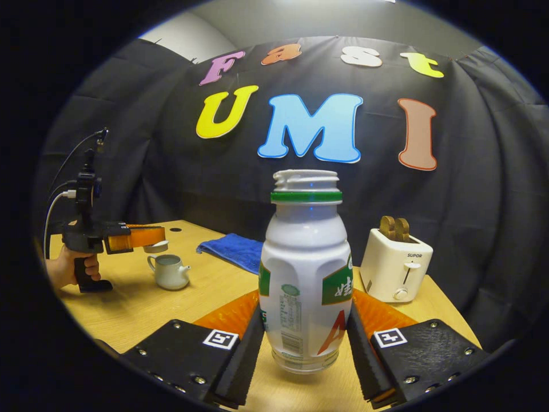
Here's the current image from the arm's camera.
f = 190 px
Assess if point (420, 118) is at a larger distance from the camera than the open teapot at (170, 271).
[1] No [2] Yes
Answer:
[2] Yes
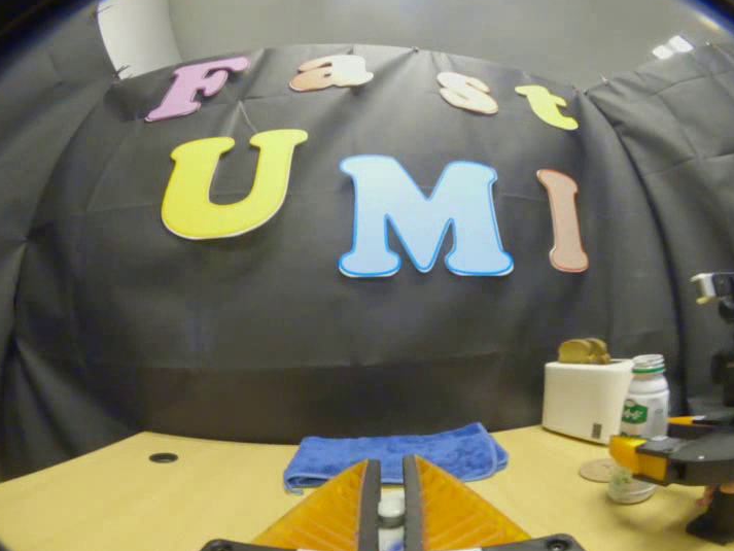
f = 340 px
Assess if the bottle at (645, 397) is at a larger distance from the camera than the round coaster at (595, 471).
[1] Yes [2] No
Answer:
[2] No
